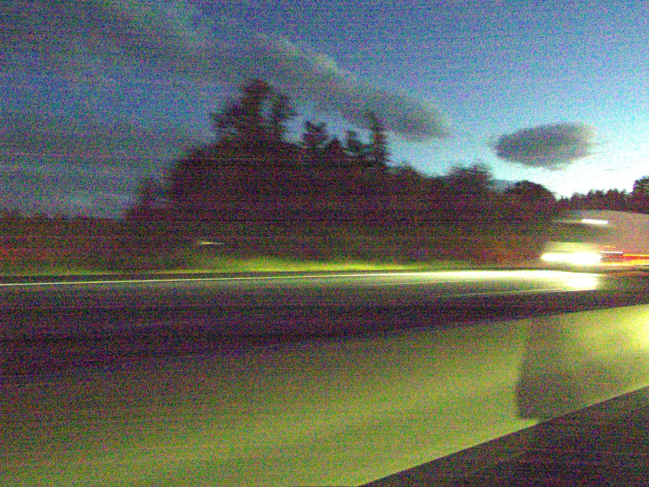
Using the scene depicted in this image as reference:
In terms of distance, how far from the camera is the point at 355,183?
2087 inches

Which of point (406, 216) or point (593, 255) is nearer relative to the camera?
point (593, 255)

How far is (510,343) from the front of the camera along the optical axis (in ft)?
11.4

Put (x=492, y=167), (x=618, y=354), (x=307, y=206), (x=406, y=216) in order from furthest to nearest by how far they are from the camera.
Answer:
(x=492, y=167) → (x=406, y=216) → (x=307, y=206) → (x=618, y=354)

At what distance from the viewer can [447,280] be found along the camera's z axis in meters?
18.1

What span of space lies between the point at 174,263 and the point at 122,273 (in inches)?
166

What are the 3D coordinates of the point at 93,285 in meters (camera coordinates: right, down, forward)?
(-7.60, 1.34, 13.38)

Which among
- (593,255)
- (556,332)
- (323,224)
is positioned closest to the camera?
(556,332)

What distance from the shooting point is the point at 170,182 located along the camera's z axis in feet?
147

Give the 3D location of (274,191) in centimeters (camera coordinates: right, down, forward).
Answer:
(-580, -589, 4700)

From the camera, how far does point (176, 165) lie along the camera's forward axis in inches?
1861

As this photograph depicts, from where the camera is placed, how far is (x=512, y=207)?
224 ft

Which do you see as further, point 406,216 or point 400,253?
point 406,216

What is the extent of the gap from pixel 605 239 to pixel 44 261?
3330cm

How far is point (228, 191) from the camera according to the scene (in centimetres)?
3478

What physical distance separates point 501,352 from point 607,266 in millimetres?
29307

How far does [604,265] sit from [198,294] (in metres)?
26.9

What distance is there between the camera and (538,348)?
363 cm

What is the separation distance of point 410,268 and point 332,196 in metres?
18.1

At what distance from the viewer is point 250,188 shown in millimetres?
45572

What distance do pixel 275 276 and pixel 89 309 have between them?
30.6ft

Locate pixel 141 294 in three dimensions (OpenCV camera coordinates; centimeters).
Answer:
(-531, 141, 1174)
